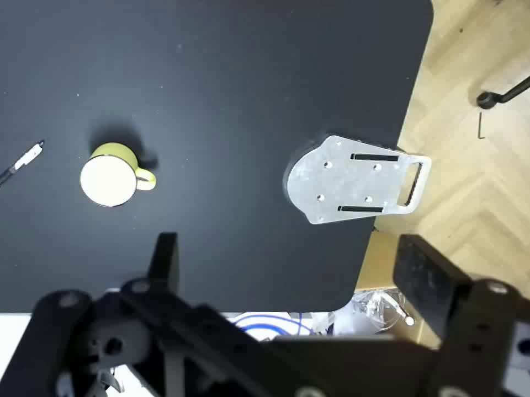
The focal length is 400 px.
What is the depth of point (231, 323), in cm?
9.4
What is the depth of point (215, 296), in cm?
92.3
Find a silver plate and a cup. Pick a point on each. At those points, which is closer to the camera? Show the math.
Silver plate: at (347, 177), depth ≈ 79.4 cm
Cup: at (112, 178), depth ≈ 67.8 cm
Compare the depths: 67.8 < 79.4
Answer: cup
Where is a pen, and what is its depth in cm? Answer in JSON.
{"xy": [36, 149], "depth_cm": 73.4}
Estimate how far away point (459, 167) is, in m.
1.689
